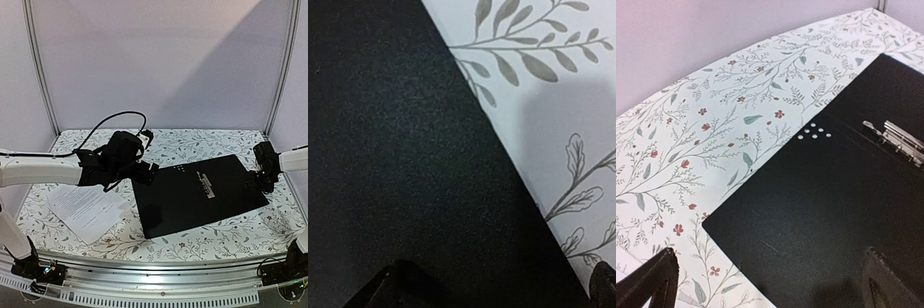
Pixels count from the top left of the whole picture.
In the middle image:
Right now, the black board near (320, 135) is 3.1 inches from the gripper tips.
